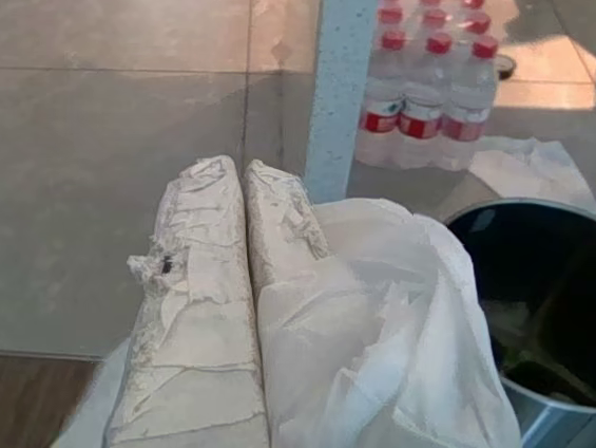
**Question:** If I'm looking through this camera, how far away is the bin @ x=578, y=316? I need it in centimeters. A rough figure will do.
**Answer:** Around 69 cm.

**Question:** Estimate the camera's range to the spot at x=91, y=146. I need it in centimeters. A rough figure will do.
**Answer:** Around 110 cm.

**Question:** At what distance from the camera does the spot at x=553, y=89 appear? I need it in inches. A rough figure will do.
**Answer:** Around 52 in.

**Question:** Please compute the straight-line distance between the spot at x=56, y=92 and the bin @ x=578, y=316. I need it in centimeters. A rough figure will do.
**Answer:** Around 92 cm.

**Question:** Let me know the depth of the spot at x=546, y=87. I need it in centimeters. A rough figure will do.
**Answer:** Around 132 cm.

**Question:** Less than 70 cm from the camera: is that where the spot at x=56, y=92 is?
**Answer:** No.

